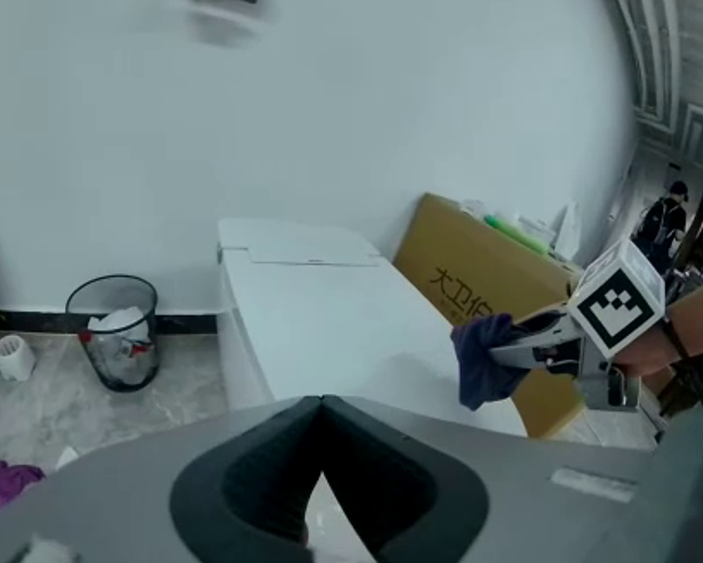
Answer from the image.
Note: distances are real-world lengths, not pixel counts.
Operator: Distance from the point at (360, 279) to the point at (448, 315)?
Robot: approximately 46.6 cm
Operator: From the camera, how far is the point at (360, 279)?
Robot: approximately 52.6 cm
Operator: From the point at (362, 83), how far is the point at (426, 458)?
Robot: approximately 81.6 cm
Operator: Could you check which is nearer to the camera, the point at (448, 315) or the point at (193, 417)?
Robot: the point at (193, 417)
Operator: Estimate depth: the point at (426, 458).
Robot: approximately 6.4 cm
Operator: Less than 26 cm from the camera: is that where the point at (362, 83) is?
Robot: no
